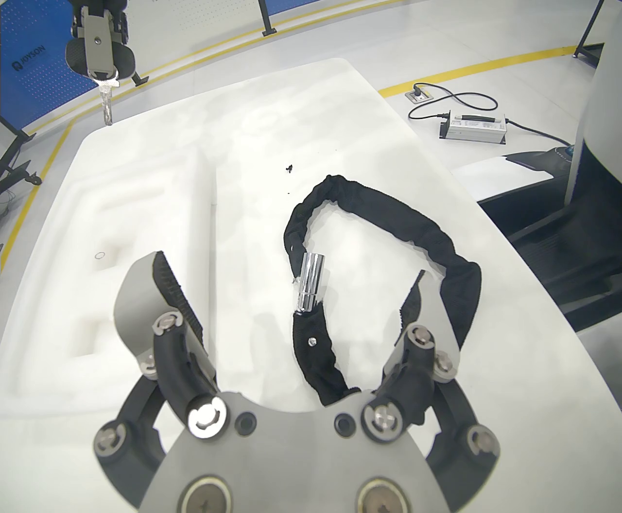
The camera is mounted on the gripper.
What's the z-distance of point column 370, row 106 from the camera? (Unit: cm)
around 36.6 cm
What's the z-distance of point column 478, row 57 from the camera? (Unit: cm)
around 141.5 cm
What's the z-distance of point column 333, row 483 from the camera? (Unit: cm)
around 4.9 cm
